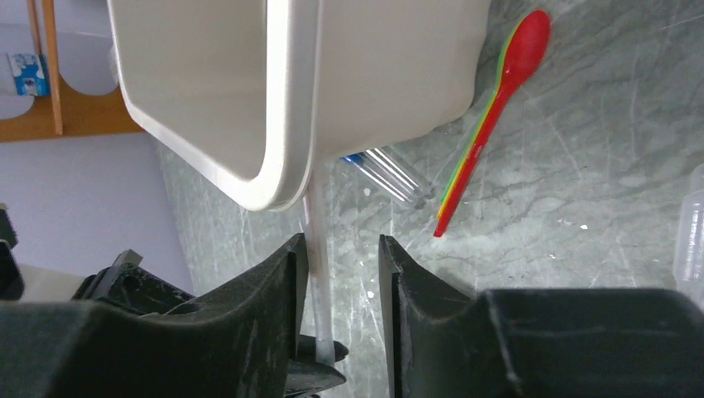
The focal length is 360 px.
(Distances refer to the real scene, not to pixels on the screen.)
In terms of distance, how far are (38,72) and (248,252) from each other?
453 millimetres

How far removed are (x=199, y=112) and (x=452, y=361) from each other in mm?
215

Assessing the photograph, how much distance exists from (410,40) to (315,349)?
5.96 inches

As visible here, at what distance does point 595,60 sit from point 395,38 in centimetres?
10.2

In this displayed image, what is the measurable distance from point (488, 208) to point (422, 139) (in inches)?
2.54

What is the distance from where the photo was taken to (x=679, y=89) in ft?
0.481

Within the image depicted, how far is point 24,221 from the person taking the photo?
635 mm

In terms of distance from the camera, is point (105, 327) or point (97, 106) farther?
point (97, 106)

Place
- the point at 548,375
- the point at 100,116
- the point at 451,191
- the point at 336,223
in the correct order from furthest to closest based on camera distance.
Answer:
the point at 100,116 → the point at 336,223 → the point at 451,191 → the point at 548,375

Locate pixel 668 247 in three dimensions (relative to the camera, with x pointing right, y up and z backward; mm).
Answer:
(139, -23, -160)

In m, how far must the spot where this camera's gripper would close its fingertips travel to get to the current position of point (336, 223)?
0.192

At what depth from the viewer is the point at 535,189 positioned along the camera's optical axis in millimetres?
198

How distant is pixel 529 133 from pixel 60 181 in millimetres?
818

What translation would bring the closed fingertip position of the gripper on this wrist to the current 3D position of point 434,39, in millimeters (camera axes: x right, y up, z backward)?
(39, 88, -8)

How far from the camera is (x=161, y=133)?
0.193 meters

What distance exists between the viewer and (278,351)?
0.098 meters

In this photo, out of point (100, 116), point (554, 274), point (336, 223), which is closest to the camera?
point (554, 274)

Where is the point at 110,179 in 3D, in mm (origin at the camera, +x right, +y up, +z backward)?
(-507, 36, -727)

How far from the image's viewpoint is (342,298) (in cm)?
35.9

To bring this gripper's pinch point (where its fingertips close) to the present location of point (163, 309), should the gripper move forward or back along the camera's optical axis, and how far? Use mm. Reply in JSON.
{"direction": "forward", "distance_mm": 30}

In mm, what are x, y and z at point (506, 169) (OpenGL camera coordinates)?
(85, 16, -208)

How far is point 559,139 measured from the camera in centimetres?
18.4

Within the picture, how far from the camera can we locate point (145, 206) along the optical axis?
760 millimetres

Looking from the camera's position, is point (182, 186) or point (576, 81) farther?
point (182, 186)

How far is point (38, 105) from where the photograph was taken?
607 mm

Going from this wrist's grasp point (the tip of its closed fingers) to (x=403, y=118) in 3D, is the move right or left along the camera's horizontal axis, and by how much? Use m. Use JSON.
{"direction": "right", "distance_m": 0.025}

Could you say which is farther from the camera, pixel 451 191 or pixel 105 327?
pixel 451 191
